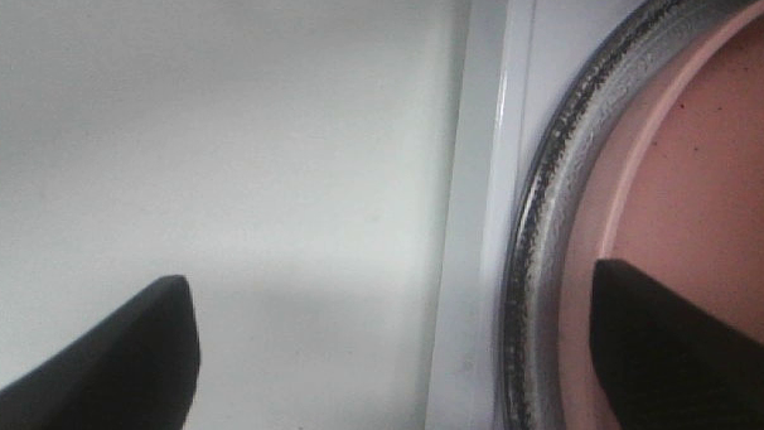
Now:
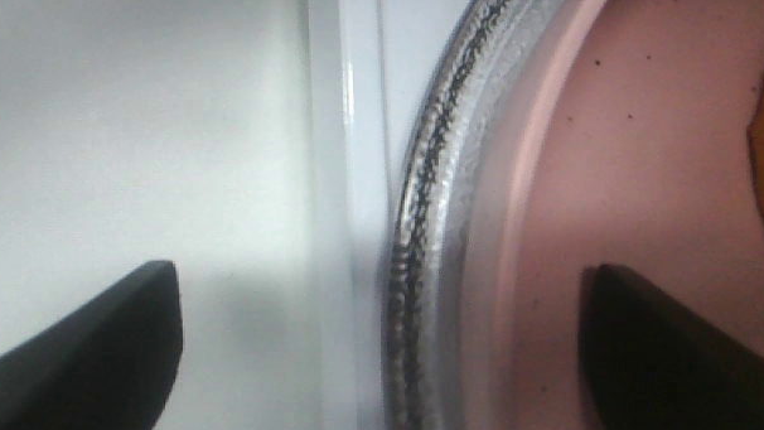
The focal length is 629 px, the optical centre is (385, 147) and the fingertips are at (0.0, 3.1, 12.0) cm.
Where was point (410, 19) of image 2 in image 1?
[551, 50]
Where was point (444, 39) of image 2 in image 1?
[570, 71]
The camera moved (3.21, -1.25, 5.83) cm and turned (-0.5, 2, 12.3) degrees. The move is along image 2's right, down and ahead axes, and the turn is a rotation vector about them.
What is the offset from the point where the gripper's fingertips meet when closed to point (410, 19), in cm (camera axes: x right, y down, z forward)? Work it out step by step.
In image 1: (551, 50)
Lens distortion: small
Corrected for the turn = (551, 50) rotated by (0.5, -2, -12.3) degrees = (503, 15)
Shift in x = 503 - 410 = 93 px
Pixels from centre = 503 - 385 = 118 px
Depth = (focal length * move right - pixels from centre * move ahead) / shift = (629 * 3.21 - 118 * 5.83) / 93 = (2019.09 - 687.94) / 93 = 1331.15 / 93 = 14.3 cm
Right of the camera = (x - centre x) * depth / focal length = (410 - 385) * 14.3 / 629 = 0.6 cm
Down from the camera = (y - centre y) * depth / focal length = (19 - 147) * 14.3 / 629 = -2.9 cm
Offset = (right, down, depth) - fingertips = (0.6, -2.9, 14.3) - (0.0, 3.1, 12.0) = (0.6, -6.0, 2.3) cm
Between the fingers? no
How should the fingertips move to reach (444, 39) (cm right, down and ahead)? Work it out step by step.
In image 1: (570, 71)
Lens distortion: small
Corrected for the turn = (570, 71) rotated by (0.5, -2, -12.3) degrees = (526, 31)
Shift in x = 526 - 444 = 82 px
Pixels from centre = 526 - 385 = 141 px
Depth = (focal length * move right - pixels from centre * move ahead) / shift = (629 * 3.21 - 141 * 5.83) / 82 = (2019.09 - 822.03) / 82 = 1197.06 / 82 = 14.6 cm
Right of the camera = (x - centre x) * depth / focal length = (444 - 385) * 14.6 / 629 = 1.4 cm
Down from the camera = (y - centre y) * depth / focal length = (39 - 147) * 14.6 / 629 = -2.5 cm
Offset = (right, down, depth) - fingertips = (1.4, -2.5, 14.6) - (0.0, 3.1, 12.0) = (1.4, -5.6, 2.6) cm
Between the fingers? no
